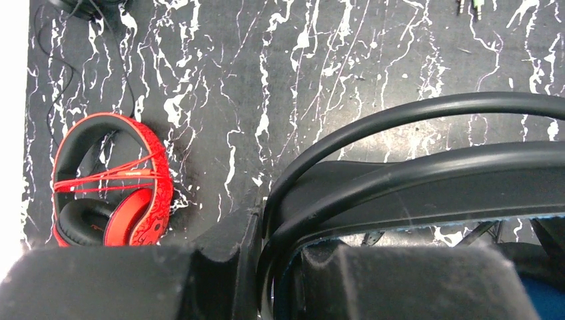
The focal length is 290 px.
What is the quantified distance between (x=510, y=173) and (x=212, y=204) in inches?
13.29

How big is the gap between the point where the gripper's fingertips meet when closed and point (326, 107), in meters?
0.212

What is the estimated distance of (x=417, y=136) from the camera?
1.031 feet

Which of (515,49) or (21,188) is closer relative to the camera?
(515,49)

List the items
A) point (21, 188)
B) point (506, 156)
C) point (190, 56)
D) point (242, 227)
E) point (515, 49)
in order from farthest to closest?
point (21, 188) → point (190, 56) → point (515, 49) → point (242, 227) → point (506, 156)

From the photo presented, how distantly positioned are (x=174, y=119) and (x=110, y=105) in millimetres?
105

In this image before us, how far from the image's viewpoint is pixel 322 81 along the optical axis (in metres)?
0.335

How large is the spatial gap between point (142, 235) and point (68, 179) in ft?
0.517

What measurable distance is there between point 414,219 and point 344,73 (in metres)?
0.280

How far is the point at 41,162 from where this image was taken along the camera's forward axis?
1.440 ft

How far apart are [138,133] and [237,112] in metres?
0.122

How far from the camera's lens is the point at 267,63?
349 millimetres

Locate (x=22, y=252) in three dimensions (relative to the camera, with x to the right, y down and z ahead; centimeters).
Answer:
(-40.9, 14.4, 45.7)

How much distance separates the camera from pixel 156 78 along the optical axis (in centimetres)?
38.6

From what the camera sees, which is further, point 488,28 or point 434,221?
point 488,28

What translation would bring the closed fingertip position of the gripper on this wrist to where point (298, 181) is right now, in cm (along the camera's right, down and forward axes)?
(1.1, -1.1, -3.8)

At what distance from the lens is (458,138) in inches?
12.01

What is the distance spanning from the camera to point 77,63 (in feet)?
1.360

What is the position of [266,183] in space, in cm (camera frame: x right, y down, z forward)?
(-1.3, 2.5, 35.6)

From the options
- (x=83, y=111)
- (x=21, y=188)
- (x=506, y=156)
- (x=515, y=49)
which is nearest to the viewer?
(x=506, y=156)

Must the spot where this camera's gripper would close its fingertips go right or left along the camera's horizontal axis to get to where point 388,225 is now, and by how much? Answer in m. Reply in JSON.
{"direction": "right", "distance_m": 0.033}

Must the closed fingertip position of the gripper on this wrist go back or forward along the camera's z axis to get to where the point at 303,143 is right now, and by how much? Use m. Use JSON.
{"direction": "forward", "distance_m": 0.194}

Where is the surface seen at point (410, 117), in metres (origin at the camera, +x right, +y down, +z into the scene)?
(0.041, -0.014, 0.089)

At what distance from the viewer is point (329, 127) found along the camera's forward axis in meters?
0.336

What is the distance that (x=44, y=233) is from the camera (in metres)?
0.444

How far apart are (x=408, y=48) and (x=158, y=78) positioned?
310 millimetres

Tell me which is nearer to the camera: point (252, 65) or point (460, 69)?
point (460, 69)
